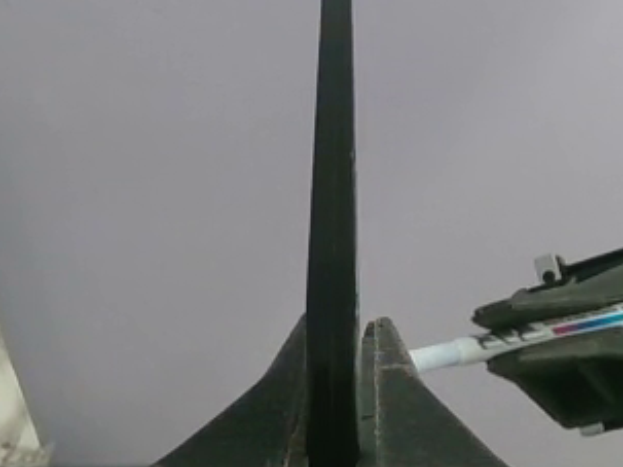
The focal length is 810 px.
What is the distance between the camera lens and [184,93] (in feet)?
2.421

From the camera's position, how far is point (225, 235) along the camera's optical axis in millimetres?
749

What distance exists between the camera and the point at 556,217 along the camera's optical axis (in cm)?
72.7

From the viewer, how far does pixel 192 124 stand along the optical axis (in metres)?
0.740

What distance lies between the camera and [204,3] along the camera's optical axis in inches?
28.76

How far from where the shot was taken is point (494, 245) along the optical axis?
2.401ft

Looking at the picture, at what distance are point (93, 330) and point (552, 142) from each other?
453mm

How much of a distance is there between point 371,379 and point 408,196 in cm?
63.0

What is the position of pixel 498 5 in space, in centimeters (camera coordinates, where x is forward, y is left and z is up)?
(71.2, -16.9, 20.6)

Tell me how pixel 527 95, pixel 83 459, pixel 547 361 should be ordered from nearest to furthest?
pixel 547 361 → pixel 527 95 → pixel 83 459

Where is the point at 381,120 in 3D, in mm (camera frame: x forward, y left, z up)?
(725, -64, 102)

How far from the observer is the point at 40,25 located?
0.734 metres

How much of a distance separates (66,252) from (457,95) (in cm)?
38.1

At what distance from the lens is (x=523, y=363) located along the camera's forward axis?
0.892ft

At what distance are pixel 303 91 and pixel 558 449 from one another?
416 mm

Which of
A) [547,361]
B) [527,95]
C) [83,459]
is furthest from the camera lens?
[83,459]

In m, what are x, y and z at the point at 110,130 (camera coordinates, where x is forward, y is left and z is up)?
(0.742, 0.179, 0.093)

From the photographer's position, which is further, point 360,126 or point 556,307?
point 360,126

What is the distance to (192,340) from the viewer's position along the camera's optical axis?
759 mm

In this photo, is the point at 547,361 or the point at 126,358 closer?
the point at 547,361

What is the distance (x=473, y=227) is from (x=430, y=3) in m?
0.206

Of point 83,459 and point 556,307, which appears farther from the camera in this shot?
point 83,459

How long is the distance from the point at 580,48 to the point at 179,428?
51.1 cm
